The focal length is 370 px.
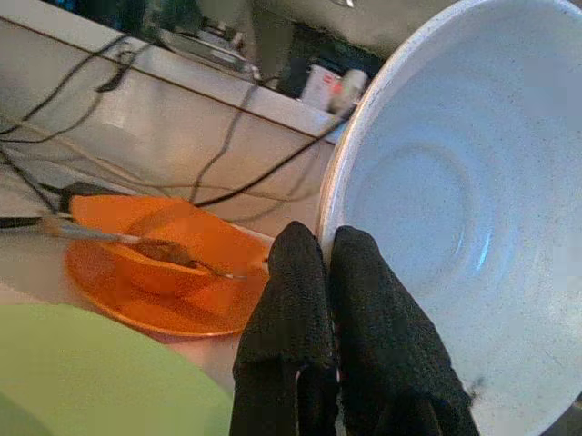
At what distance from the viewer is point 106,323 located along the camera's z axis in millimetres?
275

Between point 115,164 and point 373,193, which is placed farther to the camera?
point 115,164

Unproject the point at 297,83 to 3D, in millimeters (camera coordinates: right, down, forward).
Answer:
(6, -207, 561)

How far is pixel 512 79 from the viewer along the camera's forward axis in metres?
0.142

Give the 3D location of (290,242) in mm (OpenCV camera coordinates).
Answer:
(-1, 5, 80)

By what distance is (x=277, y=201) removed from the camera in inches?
21.60

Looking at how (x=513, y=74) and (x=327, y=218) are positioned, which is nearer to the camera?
(x=327, y=218)

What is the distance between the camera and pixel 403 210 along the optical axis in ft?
0.498

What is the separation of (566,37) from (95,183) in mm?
542

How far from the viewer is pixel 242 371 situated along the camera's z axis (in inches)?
2.46

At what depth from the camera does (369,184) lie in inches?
5.48

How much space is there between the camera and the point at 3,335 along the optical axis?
0.235 m

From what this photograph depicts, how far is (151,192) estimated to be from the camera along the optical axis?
52.4cm

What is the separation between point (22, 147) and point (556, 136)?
604 millimetres

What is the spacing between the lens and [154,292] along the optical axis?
36.0 centimetres

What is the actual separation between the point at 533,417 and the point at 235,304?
29.4 cm

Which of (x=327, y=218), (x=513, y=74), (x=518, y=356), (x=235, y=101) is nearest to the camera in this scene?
(x=327, y=218)

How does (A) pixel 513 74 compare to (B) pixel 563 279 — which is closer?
(A) pixel 513 74

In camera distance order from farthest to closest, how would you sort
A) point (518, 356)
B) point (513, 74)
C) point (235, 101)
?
1. point (235, 101)
2. point (518, 356)
3. point (513, 74)

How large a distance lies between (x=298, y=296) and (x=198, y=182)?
1.609 ft

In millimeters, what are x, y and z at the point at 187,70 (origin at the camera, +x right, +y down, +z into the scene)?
(-142, -199, 493)

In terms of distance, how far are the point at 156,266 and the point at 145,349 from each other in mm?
73

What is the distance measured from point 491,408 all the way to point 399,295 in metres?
0.125
